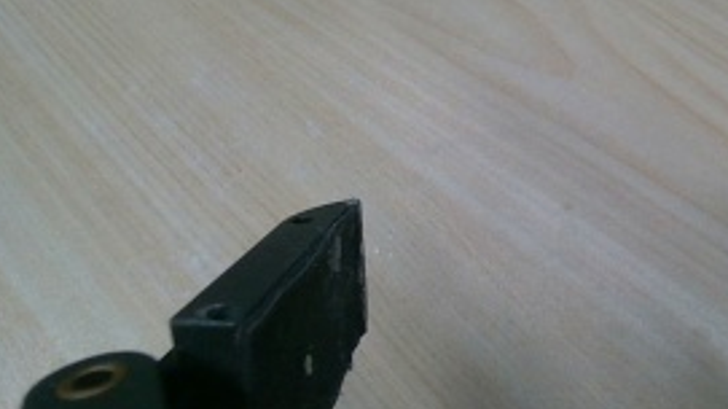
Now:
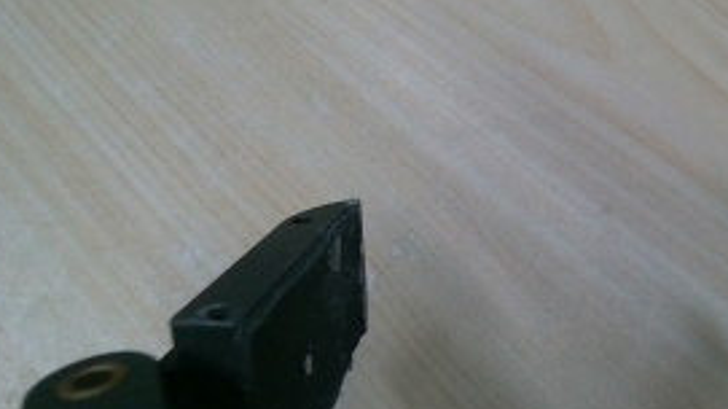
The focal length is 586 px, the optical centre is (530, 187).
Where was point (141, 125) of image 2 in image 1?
[160, 152]
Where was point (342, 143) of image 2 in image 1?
[331, 160]
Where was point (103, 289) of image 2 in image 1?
[124, 290]
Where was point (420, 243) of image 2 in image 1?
[397, 242]
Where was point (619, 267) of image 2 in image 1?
[577, 257]
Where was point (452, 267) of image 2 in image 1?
[425, 262]
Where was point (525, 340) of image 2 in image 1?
[490, 324]
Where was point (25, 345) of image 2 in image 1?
[58, 339]
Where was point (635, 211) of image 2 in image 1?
[593, 207]
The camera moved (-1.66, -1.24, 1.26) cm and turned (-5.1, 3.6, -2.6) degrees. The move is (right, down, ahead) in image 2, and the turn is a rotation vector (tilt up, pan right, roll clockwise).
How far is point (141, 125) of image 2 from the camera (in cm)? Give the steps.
Same point in image 1: (160, 152)
Lens distortion: small
With the camera's turn undone = (160, 152) rotated by (5.1, -3.6, 2.6) degrees = (105, 78)
Disparity in y = 78 - 125 = -47 px
Pixels from centre = 78 - 187 = -109 px
Depth = (focal length * move down - pixels from centre * move ahead) / disparity = (586 * (-1.24) - (-109) * 1.26) / (-47) = (-726.64 - (-137.34)) / (-47) = -589.3 / (-47) = 12.5 cm
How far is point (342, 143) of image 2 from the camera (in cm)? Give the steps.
Same point in image 1: (331, 160)
Lens distortion: small
With the camera's turn undone = (331, 160) rotated by (5.1, -3.6, 2.6) degrees = (290, 96)
Disparity in x = 290 - 342 = -52 px
Pixels from centre = 290 - 530 = -240 px
Depth = (focal length * move right - pixels from centre * move ahead) / disparity = (586 * (-1.66) - (-240) * 1.26) / (-52) = (-972.76 - (-302.4)) / (-52) = -670.36 / (-52) = 12.9 cm
